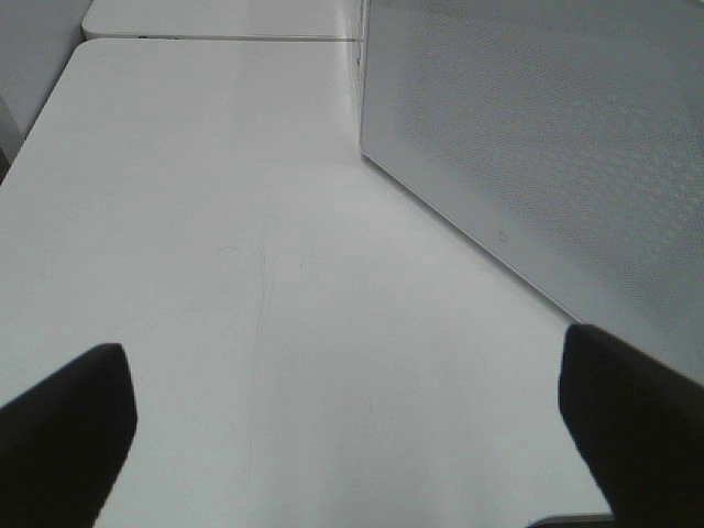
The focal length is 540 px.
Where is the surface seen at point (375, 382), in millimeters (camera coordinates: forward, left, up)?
(389, -18, -102)

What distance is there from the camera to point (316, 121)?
0.589 meters

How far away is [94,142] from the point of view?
56.1 cm

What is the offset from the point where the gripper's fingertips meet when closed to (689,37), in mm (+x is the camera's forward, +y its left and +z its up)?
(149, -167, 131)

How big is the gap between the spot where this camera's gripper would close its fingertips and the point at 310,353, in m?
0.288

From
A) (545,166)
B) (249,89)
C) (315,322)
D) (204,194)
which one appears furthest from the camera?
(249,89)

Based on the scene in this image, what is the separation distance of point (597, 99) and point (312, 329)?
0.819 ft

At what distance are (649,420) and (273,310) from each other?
355 millimetres

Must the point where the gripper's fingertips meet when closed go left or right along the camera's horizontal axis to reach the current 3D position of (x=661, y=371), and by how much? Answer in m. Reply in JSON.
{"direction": "right", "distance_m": 0.055}

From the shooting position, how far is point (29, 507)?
3.29 inches

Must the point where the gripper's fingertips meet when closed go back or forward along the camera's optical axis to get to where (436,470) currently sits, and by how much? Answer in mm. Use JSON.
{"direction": "forward", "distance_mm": 228}

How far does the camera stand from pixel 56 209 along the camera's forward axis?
49.8 cm

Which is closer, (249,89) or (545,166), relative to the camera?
(545,166)

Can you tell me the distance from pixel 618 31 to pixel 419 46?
158 mm

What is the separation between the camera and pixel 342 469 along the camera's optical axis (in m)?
0.348

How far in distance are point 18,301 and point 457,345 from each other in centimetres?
34.2

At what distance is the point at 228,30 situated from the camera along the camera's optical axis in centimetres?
71.4

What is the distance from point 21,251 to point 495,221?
398 mm

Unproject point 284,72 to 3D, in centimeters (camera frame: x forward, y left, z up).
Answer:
(65.2, 7.9, 20.1)

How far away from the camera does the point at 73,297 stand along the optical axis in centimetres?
43.3

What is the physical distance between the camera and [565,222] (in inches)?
15.19

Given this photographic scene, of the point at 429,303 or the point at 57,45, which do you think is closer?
the point at 429,303

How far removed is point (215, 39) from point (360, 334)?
1.553 ft

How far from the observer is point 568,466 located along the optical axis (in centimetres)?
35.2

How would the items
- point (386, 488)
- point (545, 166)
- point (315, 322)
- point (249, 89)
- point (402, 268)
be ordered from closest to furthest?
1. point (386, 488)
2. point (545, 166)
3. point (315, 322)
4. point (402, 268)
5. point (249, 89)

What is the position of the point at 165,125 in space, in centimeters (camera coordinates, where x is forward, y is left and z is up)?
(58.1, 19.6, 12.1)
